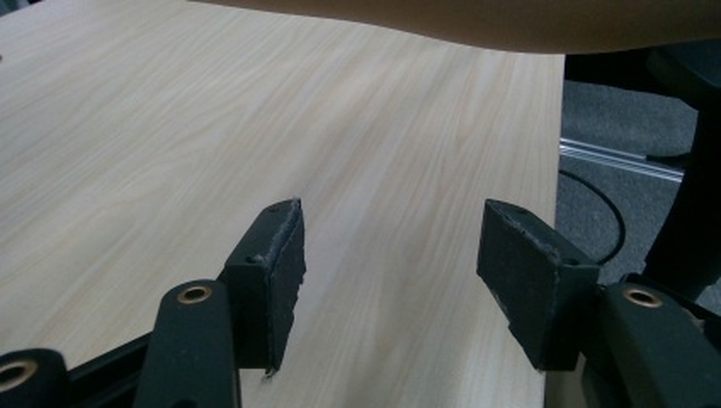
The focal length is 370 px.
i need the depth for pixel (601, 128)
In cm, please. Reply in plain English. Looks like 131.2 cm.
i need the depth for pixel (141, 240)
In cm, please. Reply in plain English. Looks like 20.7 cm.
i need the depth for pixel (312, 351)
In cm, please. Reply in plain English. Looks like 16.6 cm.
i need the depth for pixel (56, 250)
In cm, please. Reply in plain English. Looks like 20.3 cm.
